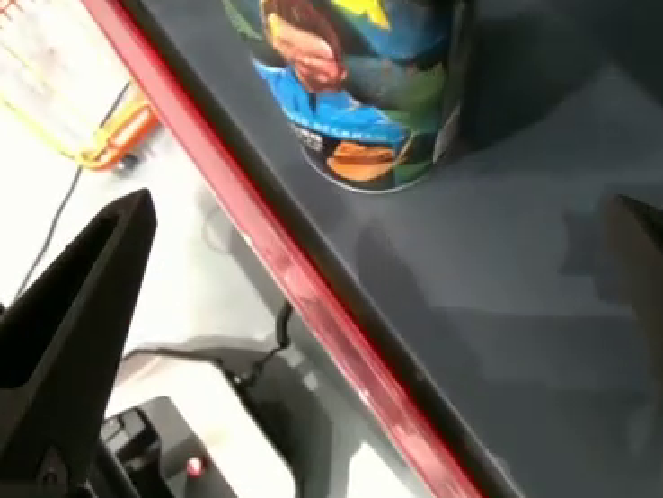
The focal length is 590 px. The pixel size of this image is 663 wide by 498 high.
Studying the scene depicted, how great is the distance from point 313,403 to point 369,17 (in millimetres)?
872

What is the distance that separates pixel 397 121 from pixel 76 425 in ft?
0.41

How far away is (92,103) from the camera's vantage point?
128.9 cm

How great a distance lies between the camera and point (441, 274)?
249 mm

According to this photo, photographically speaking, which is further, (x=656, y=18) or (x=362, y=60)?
(x=656, y=18)

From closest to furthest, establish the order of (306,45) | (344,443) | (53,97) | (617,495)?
(306,45), (617,495), (344,443), (53,97)

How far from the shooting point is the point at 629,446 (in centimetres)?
22.6

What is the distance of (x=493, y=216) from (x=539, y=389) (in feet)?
0.24

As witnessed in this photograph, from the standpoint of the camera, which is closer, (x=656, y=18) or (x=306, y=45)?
(x=306, y=45)

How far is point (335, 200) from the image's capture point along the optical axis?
0.864 ft

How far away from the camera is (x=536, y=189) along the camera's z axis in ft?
0.82

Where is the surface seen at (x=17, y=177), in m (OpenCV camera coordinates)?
(-0.704, -0.162, 1.318)

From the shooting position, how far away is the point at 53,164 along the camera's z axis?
130.2 centimetres

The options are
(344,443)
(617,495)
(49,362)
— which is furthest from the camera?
(344,443)

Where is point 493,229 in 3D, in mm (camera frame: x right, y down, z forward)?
(69, -9, 250)

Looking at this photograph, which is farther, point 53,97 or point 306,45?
point 53,97

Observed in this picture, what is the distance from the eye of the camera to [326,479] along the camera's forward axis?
0.92m

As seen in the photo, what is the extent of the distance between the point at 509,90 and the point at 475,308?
0.329 feet

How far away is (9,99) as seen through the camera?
4.396 feet

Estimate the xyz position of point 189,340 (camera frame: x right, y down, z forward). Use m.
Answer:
(-0.257, 0.165, 1.075)

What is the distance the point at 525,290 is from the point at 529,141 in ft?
0.22

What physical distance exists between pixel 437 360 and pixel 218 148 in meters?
0.14

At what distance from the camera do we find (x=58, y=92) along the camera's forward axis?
131.5cm
